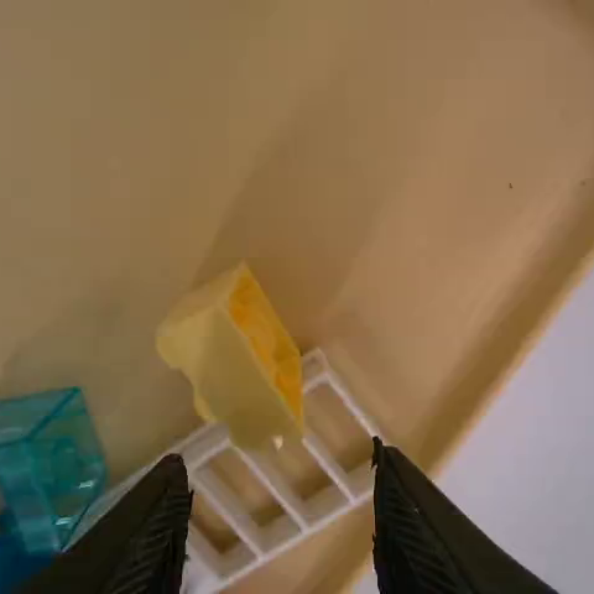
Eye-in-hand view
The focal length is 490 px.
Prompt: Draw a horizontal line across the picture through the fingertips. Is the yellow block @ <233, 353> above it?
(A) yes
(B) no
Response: (A)

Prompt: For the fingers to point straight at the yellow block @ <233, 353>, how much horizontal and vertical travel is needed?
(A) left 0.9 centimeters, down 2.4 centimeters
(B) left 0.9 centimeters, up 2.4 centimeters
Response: (B)

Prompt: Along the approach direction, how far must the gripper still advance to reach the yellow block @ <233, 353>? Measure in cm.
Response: 0.7 centimeters.

